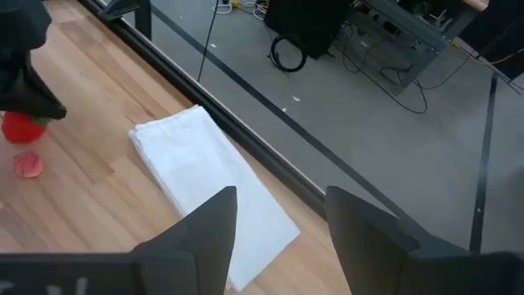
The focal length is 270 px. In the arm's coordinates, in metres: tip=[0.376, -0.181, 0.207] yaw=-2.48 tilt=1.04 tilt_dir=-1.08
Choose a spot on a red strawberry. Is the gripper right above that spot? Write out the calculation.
Red strawberry: at (22, 127)
Where the gripper would land: (212, 290)
Offset right in the picture ≈ -0.225 m
Offset up in the picture ≈ 0.138 m
Picture right, in the arm's axes = (cos(yaw), sin(yaw)) = (cos(-2.48), sin(-2.48)) = (-0.789, -0.614)
Picture up, in the arm's axes = (-sin(yaw), cos(yaw)) = (0.614, -0.789)
Move = offset right × picture right + offset up × picture up = -0.225 × (-0.789, -0.614) + 0.138 × (0.614, -0.789) = (0.262, 0.029) m
Target = tip + move = (0.376, -0.181) + (0.262, 0.029) = (0.638, -0.152) m
Distance to move = √(0.262² + 0.029²) = 0.264 m
Lined up (within 0.02 m)? 0.264 ≥ 0.02, so no
